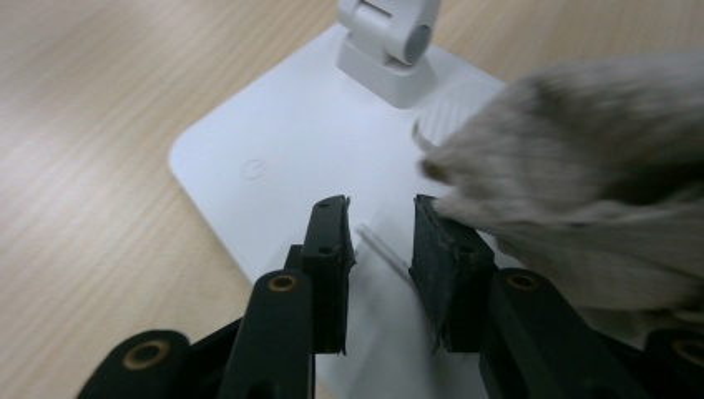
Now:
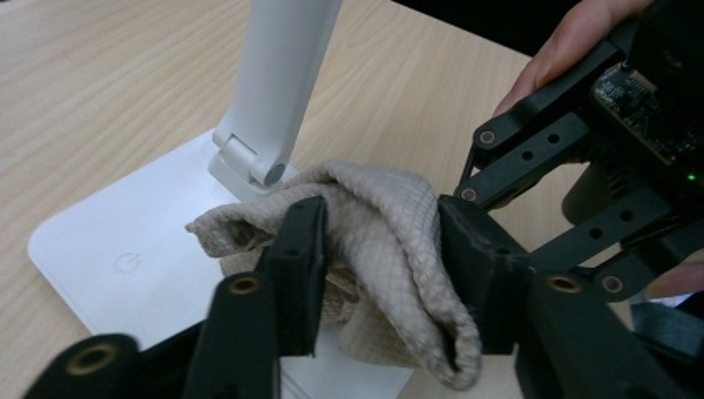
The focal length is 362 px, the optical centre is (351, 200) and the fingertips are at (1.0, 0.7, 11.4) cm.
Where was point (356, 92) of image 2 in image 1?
out of view
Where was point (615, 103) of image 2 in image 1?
out of view
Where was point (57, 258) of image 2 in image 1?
[191, 168]
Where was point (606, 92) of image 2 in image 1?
out of view
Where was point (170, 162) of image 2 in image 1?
[296, 62]
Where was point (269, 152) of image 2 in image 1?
[408, 7]
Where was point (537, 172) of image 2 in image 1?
out of view
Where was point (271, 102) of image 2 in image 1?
out of view
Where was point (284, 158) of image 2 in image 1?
[429, 18]
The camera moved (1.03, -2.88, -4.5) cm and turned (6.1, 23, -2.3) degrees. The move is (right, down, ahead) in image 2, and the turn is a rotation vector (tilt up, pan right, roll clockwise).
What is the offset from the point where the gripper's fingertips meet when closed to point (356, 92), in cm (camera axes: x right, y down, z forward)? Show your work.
Match in image 1: out of view, so can't triangulate
Depth: about 29.8 cm
Right of the camera = (x - centre x) * depth / focal length = (356 - 351) * 29.8 / 362 = 0.4 cm
Down from the camera = (y - centre y) * depth / focal length = (92 - 200) * 29.8 / 362 = -8.9 cm
Offset = (right, down, depth) - fingertips = (0.4, -8.9, 29.8) - (1.0, 0.7, 11.4) = (-0.6, -9.6, 18.4) cm
Would closing now pinch that exact spot? no
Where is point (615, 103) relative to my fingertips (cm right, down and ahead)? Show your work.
Match in image 1: out of view, so can't triangulate
Depth: about 11.9 cm
Right of the camera = (x - centre x) * depth / focal length = (615 - 351) * 11.9 / 362 = 8.7 cm
Down from the camera = (y - centre y) * depth / focal length = (103 - 200) * 11.9 / 362 = -3.2 cm
Offset = (right, down, depth) - fingertips = (8.7, -3.2, 11.9) - (1.0, 0.7, 11.4) = (7.7, -3.9, 0.5) cm
Would closing now pinch that exact spot? no
